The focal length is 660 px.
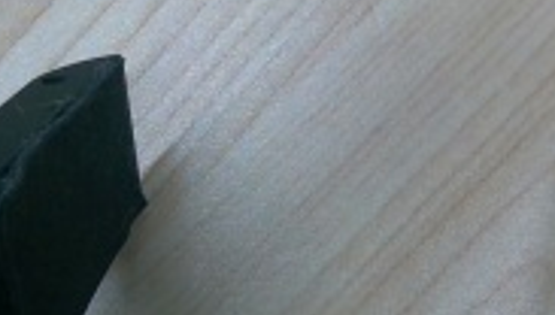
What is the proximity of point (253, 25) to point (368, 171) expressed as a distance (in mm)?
33

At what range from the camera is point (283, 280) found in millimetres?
98

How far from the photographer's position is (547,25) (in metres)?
0.109

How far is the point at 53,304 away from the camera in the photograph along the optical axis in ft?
0.219

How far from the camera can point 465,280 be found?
0.313 ft

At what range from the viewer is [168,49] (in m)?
0.114

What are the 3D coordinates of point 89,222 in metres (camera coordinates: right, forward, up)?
(-0.020, 0.075, -0.007)

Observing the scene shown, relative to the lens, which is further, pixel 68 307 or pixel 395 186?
pixel 395 186

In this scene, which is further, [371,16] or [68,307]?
[371,16]

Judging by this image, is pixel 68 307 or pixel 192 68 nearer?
pixel 68 307

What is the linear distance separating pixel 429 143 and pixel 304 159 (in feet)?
0.065

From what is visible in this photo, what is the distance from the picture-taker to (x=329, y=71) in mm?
109

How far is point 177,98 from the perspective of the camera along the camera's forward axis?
0.362 feet

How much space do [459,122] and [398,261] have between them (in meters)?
0.025

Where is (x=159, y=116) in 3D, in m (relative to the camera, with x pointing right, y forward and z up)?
(-0.019, 0.109, 0.007)

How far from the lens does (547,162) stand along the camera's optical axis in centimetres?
10.0

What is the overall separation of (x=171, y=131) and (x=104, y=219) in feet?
0.100

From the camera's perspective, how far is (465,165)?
0.333 ft

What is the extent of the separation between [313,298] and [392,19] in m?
0.049

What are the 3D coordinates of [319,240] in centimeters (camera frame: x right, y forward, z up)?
(0.7, 10.0, -1.2)
